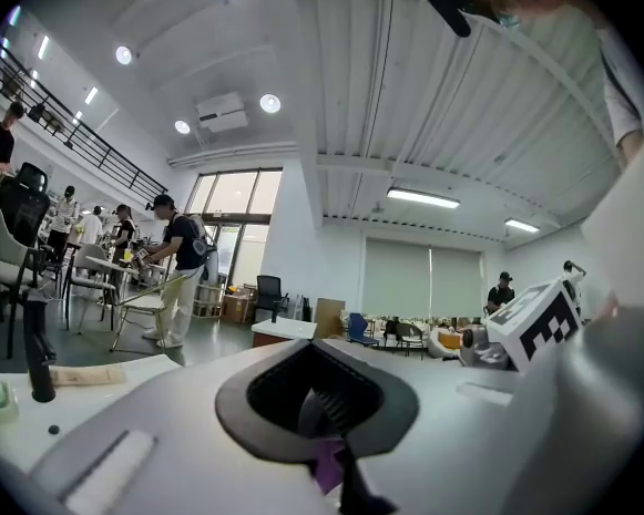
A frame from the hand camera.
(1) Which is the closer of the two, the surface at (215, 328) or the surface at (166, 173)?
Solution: the surface at (215, 328)
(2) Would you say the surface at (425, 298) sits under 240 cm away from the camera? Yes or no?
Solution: no
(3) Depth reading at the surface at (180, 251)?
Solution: 128 cm
